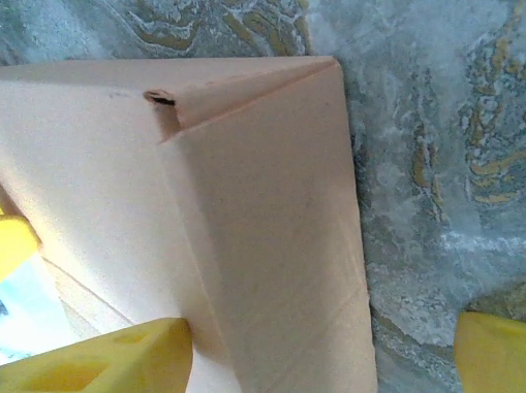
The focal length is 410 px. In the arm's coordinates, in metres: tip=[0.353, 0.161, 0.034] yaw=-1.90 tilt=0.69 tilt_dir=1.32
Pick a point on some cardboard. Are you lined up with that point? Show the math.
Cardboard: pixel (183, 187)
Where the gripper would land if lowered vertically: (323, 332)
Error right in the image ≈ -0.009 m
Error up in the image ≈ 0.045 m
Image right, in the arm's axes = (cos(yaw), sin(yaw)) = (cos(-1.90), sin(-1.90)) = (-0.323, -0.946)
Image up, in the arm's axes = (-sin(yaw), cos(yaw)) = (0.946, -0.323)
Move = error right × image right + error up × image up = -0.009 × (-0.323, -0.946) + 0.045 × (0.946, -0.323) = (0.045, -0.006) m
Target = tip + move = (0.353, 0.161) + (0.045, -0.006) = (0.398, 0.155) m
Length of the move = √(0.045² + (-0.006)²) = 0.045 m
Lined up (within 0.02 m)? 0.045 ≥ 0.02, so no
